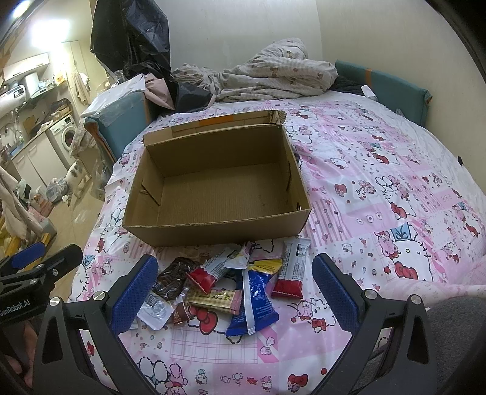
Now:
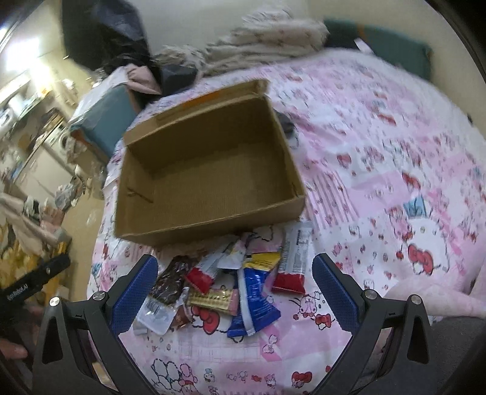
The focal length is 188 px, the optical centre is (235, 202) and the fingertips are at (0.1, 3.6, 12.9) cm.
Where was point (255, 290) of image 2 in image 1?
[259, 290]
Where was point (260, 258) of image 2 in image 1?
[263, 263]
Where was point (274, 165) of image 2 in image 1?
[279, 187]
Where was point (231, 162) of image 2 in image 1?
[239, 179]
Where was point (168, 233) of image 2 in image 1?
[176, 231]
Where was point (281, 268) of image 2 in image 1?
[281, 275]
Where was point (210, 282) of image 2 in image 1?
[213, 283]
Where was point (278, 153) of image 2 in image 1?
[284, 176]
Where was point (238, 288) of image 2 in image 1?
[241, 289]
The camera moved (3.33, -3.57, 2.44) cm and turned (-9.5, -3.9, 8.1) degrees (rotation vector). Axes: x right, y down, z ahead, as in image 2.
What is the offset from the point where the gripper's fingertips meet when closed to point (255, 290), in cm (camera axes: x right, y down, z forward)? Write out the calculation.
Same point in image 1: (259, 290)
Lens distortion: small
Without the rotation = (259, 290) rotated by (9.5, 3.9, -8.1) degrees = (280, 251)
Shift in y = 251 − 290 = -39 px
Pixels from centre = 251 − 202 = 49 px
Depth = (focal length × move down − pixels from centre × move ahead) ÷ shift = (188 × (-3.57) − 49 × 2.44) ÷ (-39) = (-671.16 − 119.56) ÷ (-39) = -790.72 ÷ (-39) = 20.3 cm
Right of the camera ≈ 2.3 cm
Down from the camera ≈ 10.5 cm
From the fingertips = (right, down, depth) − fingertips = (2.3, 10.5, 20.3) − (0.1, 3.6, 12.9) = (2.2, 6.9, 7.4) cm
Would closing now pinch that exact spot? no
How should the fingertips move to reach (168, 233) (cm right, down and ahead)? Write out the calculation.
Same point in image 1: (176, 231)
Lens distortion: too large to triangulate
Estimated depth ≈ 23.7 cm
Right of the camera ≈ -9.0 cm
Down from the camera ≈ 4.2 cm
From the fingertips = (right, down, depth) − fingertips = (-9.0, 4.2, 23.7) − (0.1, 3.6, 12.9) = (-9.1, 0.6, 10.8) cm
Would closing now pinch that exact spot? no
